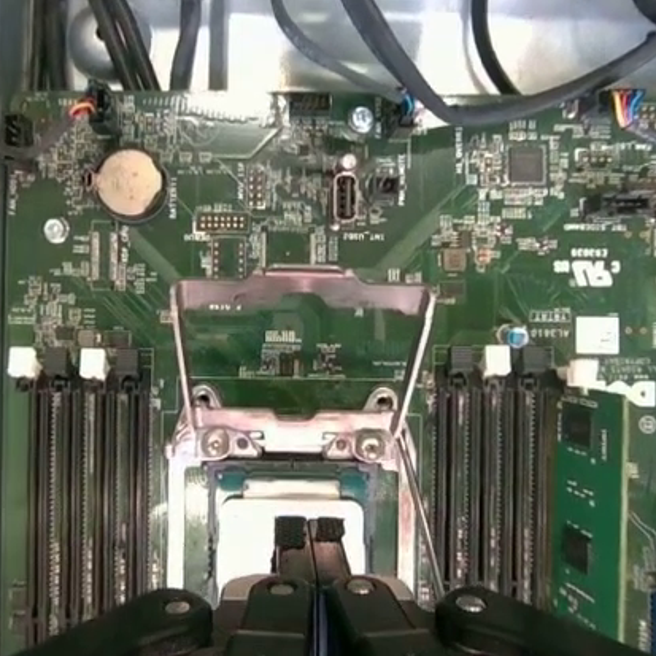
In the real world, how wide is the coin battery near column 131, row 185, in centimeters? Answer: 2.2 centimeters
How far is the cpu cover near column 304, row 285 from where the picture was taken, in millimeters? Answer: 192 millimeters
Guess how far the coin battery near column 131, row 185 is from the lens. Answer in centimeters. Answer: 19.0 centimeters
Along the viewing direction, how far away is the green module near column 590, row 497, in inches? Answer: 6.7 inches
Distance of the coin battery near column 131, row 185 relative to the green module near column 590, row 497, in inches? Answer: 6.2 inches
